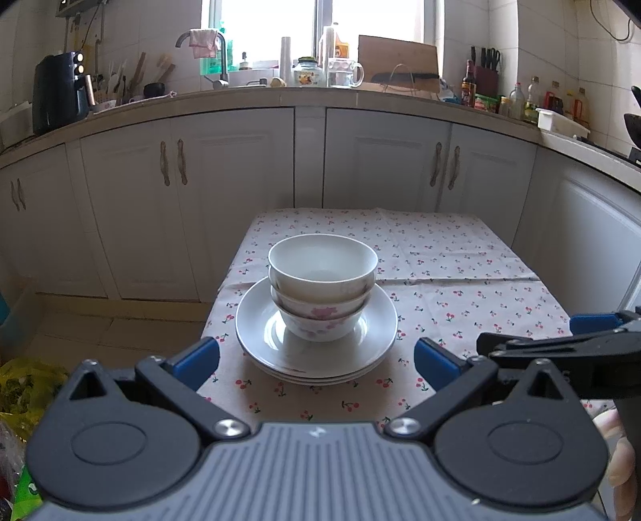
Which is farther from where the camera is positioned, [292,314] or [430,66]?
[430,66]

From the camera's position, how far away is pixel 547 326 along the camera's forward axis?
0.355 m

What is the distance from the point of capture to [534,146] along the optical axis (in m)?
0.781

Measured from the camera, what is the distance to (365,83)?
103.5 centimetres

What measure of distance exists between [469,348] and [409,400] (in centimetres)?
11.9

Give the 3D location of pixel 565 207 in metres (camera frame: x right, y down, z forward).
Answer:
(0.797, -0.195, 0.692)

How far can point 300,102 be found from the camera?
709mm

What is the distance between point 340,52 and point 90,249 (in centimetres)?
133.1

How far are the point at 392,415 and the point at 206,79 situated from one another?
132.5cm

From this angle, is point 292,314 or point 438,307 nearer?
point 292,314

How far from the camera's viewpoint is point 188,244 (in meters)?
0.959

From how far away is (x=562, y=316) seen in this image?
1.216 ft

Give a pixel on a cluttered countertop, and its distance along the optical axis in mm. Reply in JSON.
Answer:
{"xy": [281, 94], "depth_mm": 693}

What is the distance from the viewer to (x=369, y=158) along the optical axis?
83.4 centimetres

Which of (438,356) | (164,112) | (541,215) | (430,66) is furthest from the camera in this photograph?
(430,66)

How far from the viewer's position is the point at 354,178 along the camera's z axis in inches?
34.09

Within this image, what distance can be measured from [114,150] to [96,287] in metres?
0.629

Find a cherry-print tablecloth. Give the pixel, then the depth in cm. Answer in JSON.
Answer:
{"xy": [441, 273], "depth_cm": 48.3}

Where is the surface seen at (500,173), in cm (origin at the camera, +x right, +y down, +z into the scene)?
(63.1, -32.5, 84.5)
